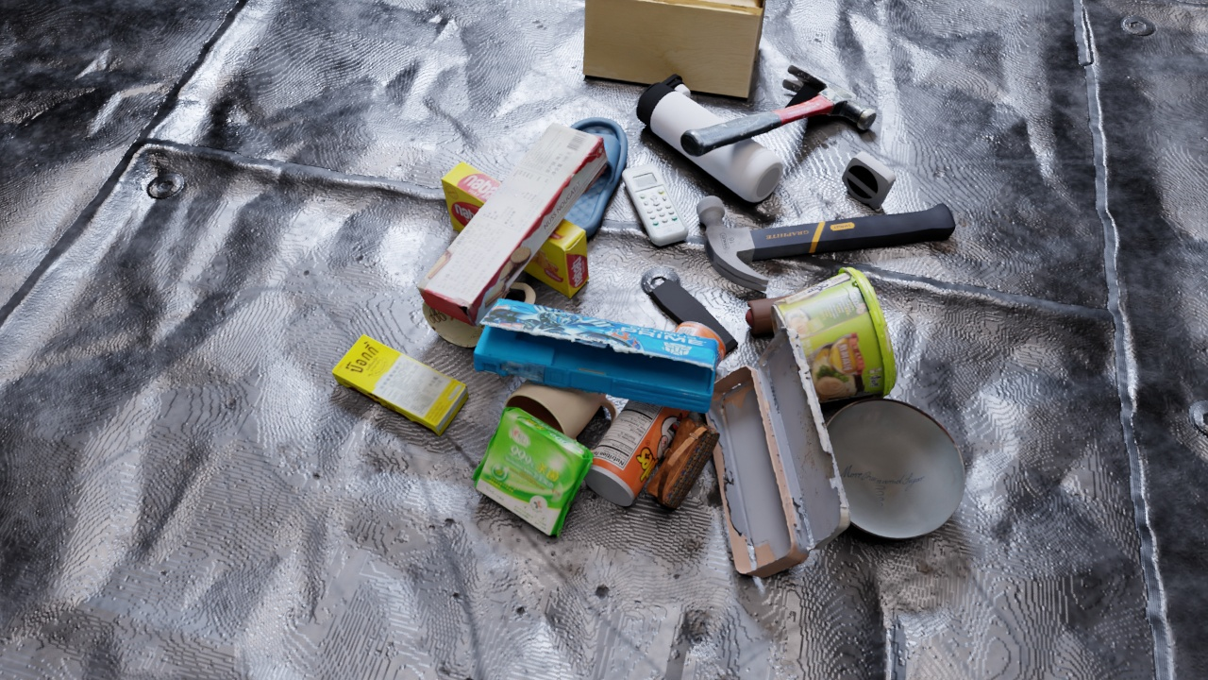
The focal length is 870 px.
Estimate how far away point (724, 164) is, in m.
1.133
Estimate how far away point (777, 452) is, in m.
0.829
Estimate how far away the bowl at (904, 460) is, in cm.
88.4
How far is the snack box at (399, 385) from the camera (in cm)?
98.3
